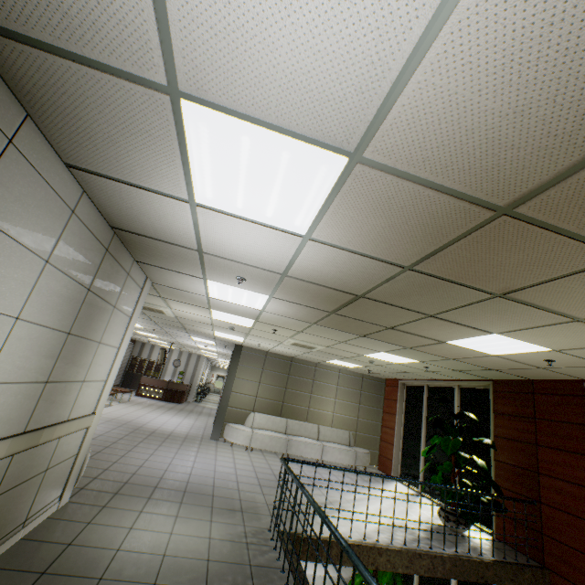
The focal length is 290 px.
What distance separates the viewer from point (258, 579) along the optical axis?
3.26 meters

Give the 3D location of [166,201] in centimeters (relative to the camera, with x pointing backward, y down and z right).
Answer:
(-249, -77, -107)

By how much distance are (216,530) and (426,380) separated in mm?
7684

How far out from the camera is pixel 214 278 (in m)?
4.17

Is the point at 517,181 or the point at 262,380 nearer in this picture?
the point at 517,181

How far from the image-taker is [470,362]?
5949 mm

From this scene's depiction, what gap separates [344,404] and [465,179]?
10865mm

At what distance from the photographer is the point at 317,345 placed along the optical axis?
753 centimetres

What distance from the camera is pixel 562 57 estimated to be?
1041 mm

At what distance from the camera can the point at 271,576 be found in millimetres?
3355

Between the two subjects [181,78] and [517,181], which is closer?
[181,78]

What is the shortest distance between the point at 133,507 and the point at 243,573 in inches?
78.1

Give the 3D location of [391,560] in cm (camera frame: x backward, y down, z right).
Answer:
(-465, 426, 158)

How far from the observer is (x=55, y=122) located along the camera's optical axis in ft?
6.10

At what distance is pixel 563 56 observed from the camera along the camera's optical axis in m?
1.04

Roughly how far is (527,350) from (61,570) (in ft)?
20.4

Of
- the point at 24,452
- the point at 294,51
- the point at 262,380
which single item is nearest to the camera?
the point at 294,51

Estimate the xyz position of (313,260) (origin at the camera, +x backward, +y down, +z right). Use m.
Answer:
(-2.99, -0.32, 0.22)

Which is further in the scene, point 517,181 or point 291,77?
point 517,181

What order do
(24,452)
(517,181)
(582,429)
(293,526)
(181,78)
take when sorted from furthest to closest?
(582,429) > (293,526) > (24,452) > (517,181) > (181,78)

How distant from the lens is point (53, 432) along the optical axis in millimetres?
3113

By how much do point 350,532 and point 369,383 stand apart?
23.8 feet

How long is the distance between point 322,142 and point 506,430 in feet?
25.7
